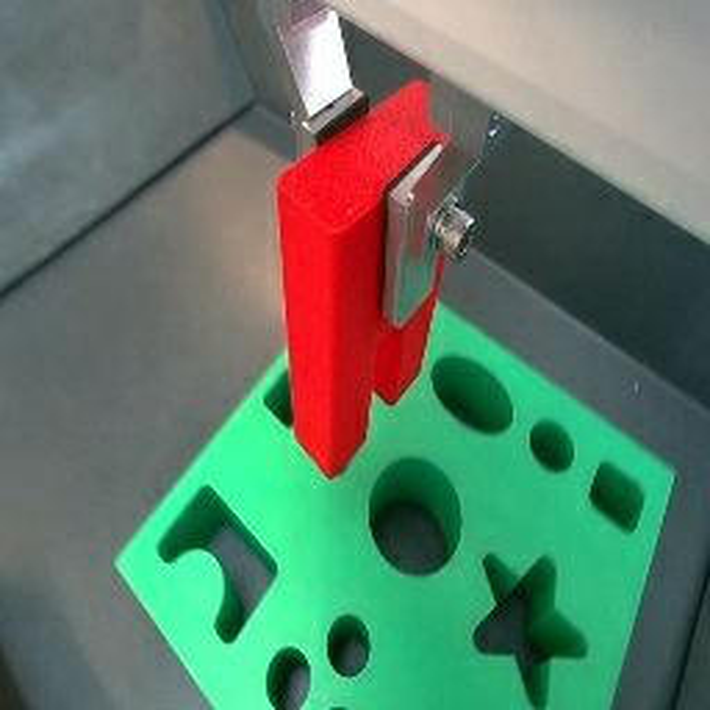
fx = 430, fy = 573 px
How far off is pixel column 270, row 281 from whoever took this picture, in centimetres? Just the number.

39.3

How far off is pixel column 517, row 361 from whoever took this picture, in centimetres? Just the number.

28.8

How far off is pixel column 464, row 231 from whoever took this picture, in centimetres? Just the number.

11.1

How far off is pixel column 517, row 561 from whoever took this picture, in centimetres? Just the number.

23.1

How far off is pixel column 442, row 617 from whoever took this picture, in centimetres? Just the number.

22.0

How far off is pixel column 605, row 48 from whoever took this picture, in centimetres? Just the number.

6.1

